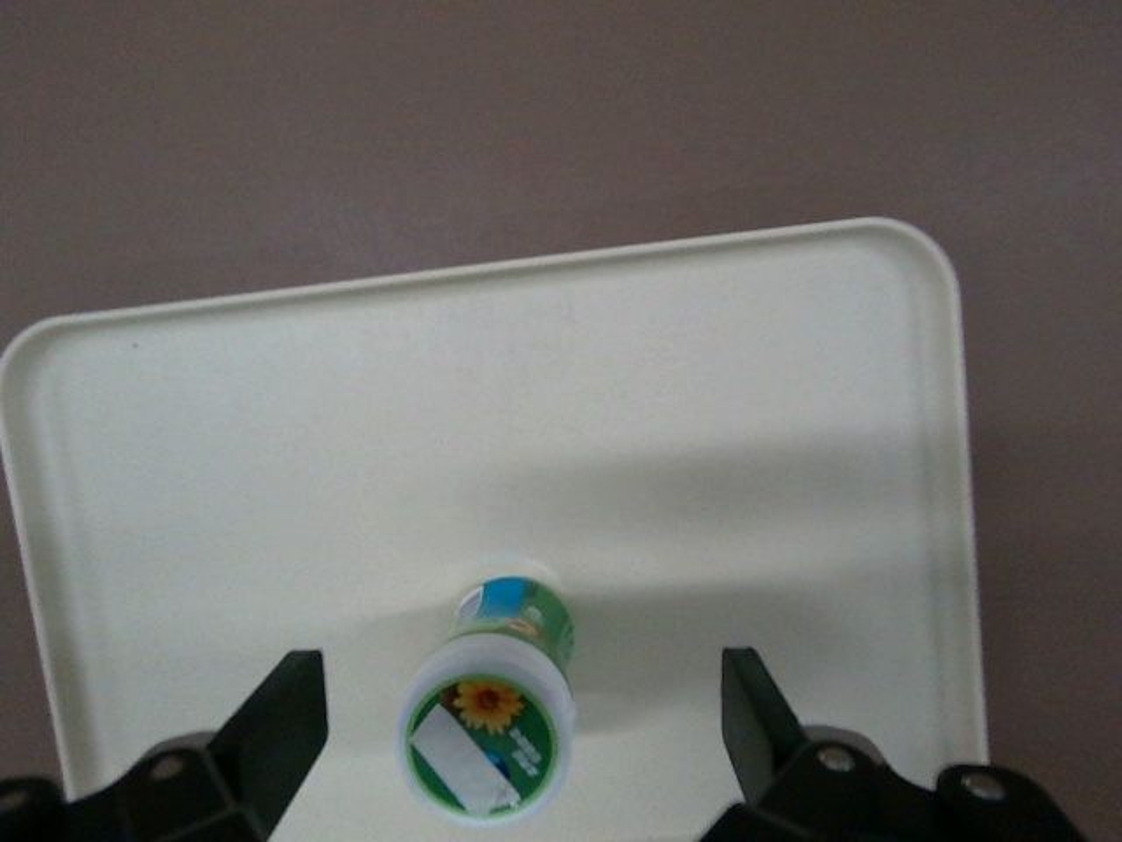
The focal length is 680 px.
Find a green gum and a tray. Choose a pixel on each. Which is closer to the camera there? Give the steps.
Green gum: at (488, 725), depth ≈ 20.0 cm
Tray: at (737, 441), depth ≈ 27.6 cm
Depths: 20.0 < 27.6
Answer: green gum
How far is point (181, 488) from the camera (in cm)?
28.4
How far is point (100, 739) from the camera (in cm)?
29.4
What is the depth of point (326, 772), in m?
0.293
